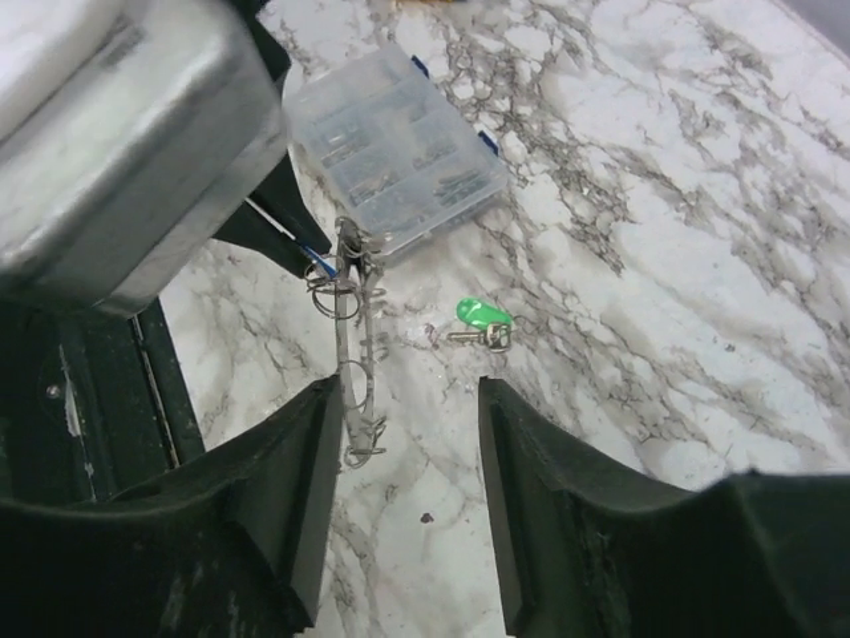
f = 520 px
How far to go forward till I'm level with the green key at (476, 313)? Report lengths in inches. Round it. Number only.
8
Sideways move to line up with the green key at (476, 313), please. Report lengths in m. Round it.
right by 0.05
